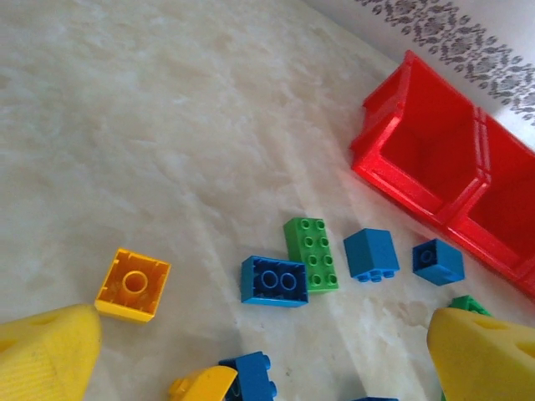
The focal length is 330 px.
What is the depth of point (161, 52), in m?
0.327
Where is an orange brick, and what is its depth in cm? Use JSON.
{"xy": [134, 284], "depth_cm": 19.0}
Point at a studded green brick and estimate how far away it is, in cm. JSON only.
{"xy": [312, 253], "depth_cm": 27.4}
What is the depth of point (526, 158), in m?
0.439
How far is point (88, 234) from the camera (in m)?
0.223
